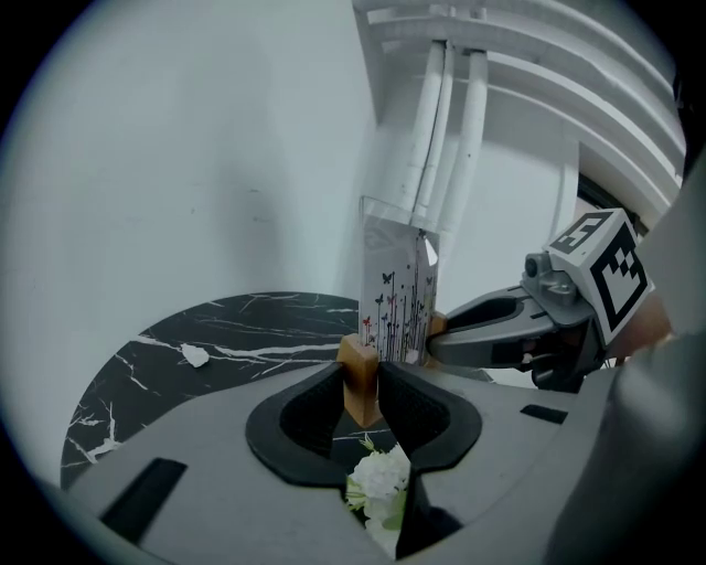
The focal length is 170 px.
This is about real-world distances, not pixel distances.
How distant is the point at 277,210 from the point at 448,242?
0.586 metres

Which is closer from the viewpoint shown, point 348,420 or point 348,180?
point 348,420

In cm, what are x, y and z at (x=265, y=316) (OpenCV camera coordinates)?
(-21.2, 7.9, 36.3)

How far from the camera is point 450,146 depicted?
482 millimetres

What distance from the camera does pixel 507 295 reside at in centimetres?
12.9

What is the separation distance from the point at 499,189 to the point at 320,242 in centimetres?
84.3

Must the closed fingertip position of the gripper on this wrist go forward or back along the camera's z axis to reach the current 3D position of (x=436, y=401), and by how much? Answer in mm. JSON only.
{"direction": "back", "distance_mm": 53}

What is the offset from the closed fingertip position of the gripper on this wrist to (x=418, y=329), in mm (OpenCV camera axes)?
(42, -17, 13)

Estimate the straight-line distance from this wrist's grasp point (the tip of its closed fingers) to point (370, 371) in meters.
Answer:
0.010

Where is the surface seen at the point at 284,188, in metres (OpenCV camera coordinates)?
(-0.209, -0.280, 0.432)

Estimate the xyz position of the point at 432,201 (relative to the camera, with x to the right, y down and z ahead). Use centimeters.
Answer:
(29.4, -30.8, 55.9)

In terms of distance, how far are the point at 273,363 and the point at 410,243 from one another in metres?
0.285

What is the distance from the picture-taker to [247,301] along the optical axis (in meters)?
0.397

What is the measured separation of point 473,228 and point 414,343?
0.784m

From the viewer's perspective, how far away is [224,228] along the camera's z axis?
13.01 inches

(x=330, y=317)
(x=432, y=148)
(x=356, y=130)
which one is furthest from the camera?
(x=356, y=130)

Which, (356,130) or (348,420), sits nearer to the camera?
(348,420)

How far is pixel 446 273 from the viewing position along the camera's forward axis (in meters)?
0.744

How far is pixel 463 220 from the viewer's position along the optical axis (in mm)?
658

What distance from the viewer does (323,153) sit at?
498 mm

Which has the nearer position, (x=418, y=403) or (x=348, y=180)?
(x=418, y=403)

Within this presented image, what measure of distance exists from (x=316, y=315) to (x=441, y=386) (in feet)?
1.257

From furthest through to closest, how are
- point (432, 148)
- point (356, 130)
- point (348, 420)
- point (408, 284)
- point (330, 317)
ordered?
point (356, 130), point (432, 148), point (330, 317), point (348, 420), point (408, 284)

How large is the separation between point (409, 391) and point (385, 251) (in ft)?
0.255

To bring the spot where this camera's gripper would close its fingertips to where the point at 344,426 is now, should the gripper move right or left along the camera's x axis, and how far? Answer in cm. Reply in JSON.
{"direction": "left", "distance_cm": 2.2}

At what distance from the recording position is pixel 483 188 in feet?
1.906

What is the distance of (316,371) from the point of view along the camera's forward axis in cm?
9.2
